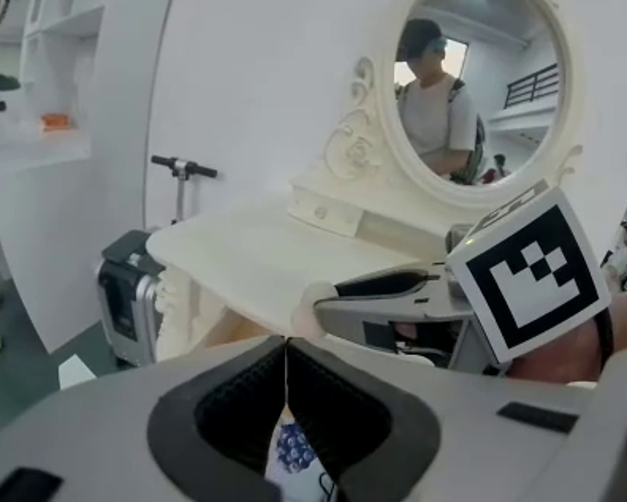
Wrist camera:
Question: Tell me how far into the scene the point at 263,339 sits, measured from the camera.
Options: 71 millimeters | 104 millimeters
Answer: 104 millimeters

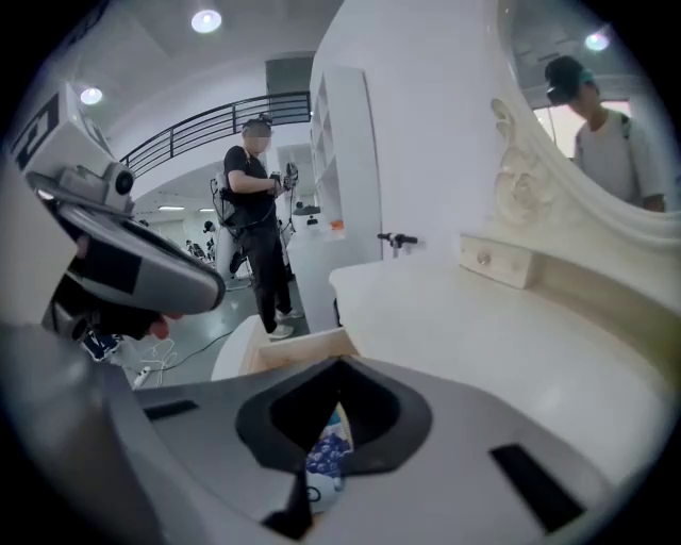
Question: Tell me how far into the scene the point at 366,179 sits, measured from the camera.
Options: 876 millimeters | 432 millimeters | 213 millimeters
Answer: 876 millimeters

